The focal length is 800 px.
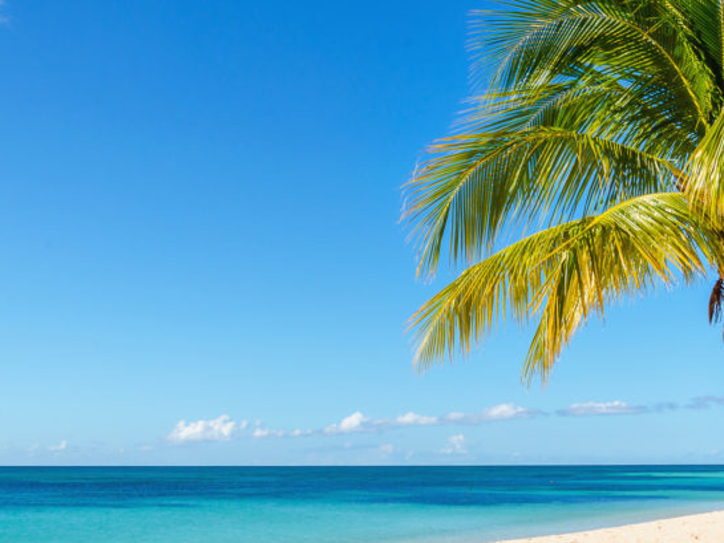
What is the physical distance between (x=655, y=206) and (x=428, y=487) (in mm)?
52058

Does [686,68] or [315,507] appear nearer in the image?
[686,68]

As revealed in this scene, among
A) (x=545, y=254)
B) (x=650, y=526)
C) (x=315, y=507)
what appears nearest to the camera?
(x=545, y=254)

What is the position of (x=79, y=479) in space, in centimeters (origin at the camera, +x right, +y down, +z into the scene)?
(-2791, 2057, 8014)

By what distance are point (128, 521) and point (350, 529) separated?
834 cm

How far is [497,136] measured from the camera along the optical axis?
21.6 ft

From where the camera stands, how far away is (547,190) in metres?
6.90

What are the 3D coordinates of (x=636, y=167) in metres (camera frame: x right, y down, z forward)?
(2.50, -0.94, 7.12)

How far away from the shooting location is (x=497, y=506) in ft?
98.1

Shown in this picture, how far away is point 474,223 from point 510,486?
2130 inches

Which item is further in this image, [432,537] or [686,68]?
[432,537]

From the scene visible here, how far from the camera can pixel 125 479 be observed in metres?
80.8

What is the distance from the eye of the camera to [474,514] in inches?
991

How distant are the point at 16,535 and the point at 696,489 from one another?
41.6 meters

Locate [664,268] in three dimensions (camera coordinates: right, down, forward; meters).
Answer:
(2.30, -0.02, 5.97)

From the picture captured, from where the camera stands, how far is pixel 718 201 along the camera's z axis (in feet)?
17.1

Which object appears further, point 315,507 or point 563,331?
point 315,507

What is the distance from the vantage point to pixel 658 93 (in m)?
6.87

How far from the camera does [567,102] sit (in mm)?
6922

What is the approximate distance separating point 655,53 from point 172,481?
7345cm

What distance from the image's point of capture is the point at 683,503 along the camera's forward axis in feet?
97.2

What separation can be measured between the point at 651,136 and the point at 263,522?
19121mm

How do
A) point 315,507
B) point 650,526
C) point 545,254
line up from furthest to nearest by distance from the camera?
point 315,507, point 650,526, point 545,254
